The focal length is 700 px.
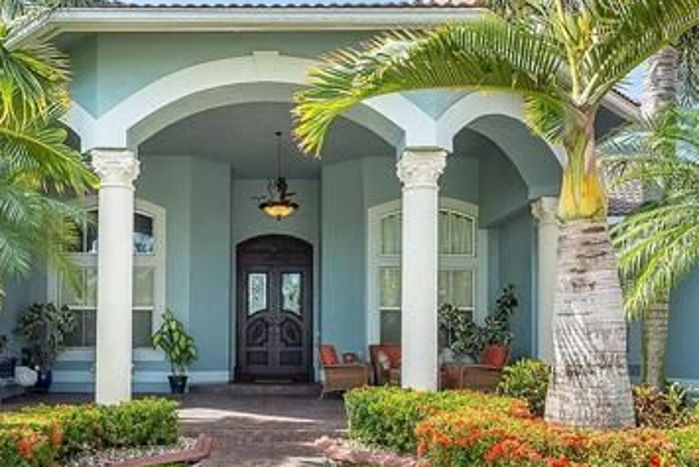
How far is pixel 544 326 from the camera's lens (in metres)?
12.2

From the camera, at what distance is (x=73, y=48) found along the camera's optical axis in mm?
9992

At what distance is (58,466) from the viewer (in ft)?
21.1

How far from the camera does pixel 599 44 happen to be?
237 inches

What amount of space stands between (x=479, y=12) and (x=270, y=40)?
276 centimetres

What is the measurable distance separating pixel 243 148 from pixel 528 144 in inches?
210

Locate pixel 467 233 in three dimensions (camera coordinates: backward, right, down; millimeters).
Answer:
(-15568, 2418, 92)

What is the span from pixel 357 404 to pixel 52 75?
5.32m

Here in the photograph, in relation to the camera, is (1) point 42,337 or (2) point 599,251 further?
(1) point 42,337

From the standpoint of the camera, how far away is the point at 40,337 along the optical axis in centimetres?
1317

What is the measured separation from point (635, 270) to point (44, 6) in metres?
7.53

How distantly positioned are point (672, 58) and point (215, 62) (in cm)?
603

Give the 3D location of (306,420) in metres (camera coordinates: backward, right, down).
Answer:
(-10.50, -0.69, 2.89)

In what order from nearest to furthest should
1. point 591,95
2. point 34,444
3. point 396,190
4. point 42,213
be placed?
1. point 34,444
2. point 591,95
3. point 42,213
4. point 396,190

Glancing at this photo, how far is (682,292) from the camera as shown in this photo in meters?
12.6

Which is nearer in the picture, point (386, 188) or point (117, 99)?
point (117, 99)

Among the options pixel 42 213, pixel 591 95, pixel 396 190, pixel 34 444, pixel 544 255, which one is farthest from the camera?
pixel 396 190

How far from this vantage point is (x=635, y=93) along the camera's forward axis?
12331 mm

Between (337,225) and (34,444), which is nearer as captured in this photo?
(34,444)

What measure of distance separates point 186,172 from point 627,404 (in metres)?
10.8

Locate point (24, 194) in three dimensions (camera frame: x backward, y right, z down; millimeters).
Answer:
(-8308, -3996, -480)

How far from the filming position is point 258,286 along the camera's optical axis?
15.8 meters

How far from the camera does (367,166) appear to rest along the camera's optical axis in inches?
593
